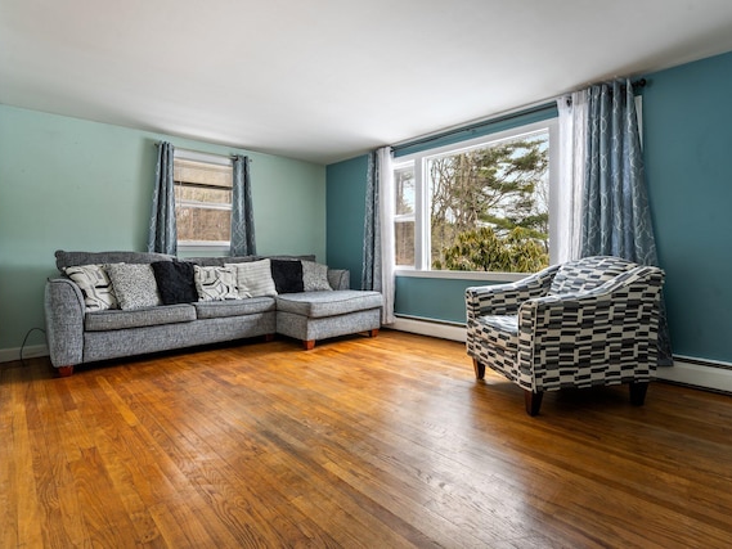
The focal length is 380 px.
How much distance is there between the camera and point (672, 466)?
155 centimetres

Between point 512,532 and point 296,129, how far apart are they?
3.84 m

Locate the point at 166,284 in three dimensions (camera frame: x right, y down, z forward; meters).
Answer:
(-1.82, 0.09, 3.60)

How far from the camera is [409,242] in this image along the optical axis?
464 centimetres

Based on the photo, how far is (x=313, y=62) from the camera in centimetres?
261

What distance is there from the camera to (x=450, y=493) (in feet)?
4.58

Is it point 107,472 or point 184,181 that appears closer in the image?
point 107,472

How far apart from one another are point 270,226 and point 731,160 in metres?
4.49

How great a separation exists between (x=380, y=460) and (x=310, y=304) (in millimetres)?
2149

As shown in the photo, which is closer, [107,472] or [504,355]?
[107,472]

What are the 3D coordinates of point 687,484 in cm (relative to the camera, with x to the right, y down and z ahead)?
(123, 80, 142)

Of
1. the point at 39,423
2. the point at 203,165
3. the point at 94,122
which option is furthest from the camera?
the point at 203,165

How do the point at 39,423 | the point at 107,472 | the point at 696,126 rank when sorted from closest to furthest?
the point at 107,472
the point at 39,423
the point at 696,126

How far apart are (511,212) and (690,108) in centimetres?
154

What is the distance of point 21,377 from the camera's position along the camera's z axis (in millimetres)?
2885

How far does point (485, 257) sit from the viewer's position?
12.8 feet

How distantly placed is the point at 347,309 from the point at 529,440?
2.39m

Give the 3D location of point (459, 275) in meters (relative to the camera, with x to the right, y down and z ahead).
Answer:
(0.98, 0.01, 3.96)

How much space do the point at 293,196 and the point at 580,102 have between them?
357cm

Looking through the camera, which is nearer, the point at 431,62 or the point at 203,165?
the point at 431,62

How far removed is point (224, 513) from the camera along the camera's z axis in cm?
130

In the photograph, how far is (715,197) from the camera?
2444 millimetres

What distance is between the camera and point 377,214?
15.4ft
